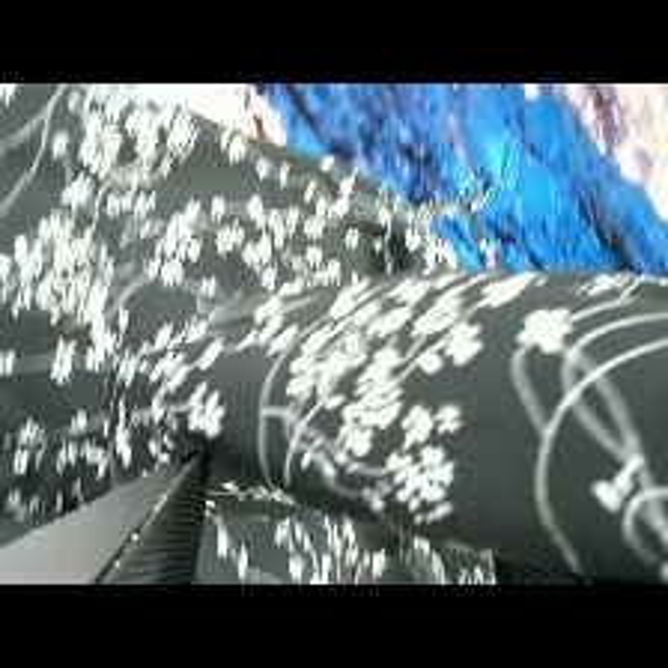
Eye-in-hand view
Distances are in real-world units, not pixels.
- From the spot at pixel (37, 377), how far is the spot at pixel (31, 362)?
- 0.6cm
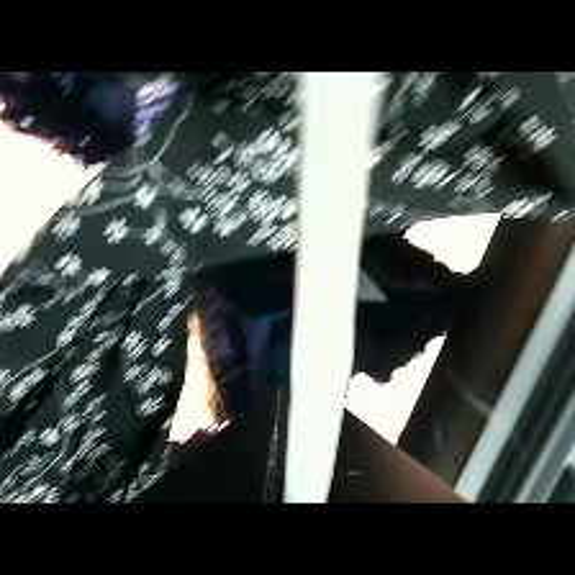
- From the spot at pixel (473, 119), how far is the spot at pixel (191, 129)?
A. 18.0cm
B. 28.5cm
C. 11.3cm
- C. 11.3cm
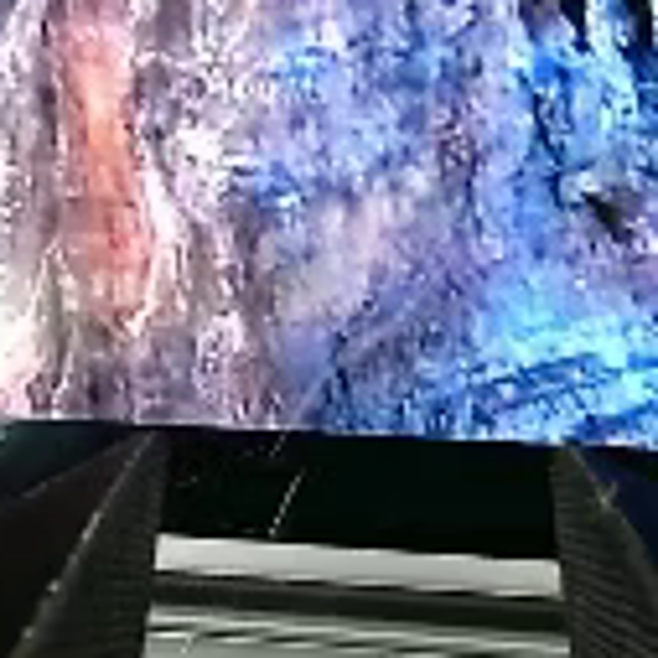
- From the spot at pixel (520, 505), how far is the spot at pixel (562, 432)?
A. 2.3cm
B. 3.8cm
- B. 3.8cm
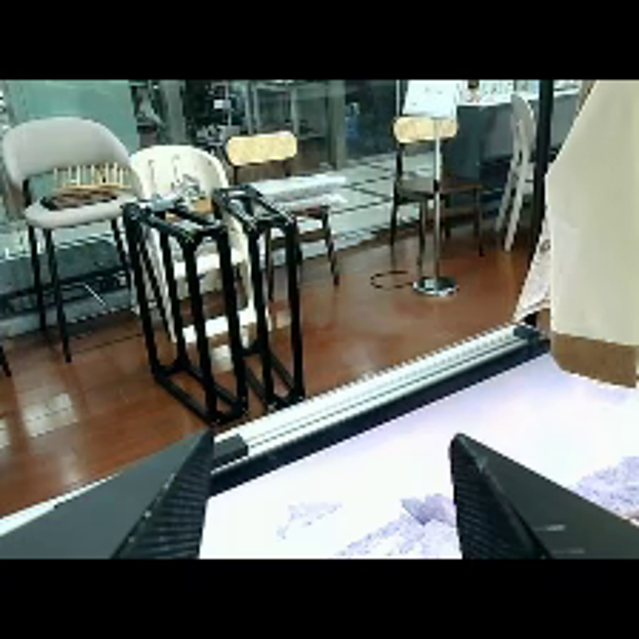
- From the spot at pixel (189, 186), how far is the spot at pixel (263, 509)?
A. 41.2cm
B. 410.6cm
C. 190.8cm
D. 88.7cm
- C. 190.8cm
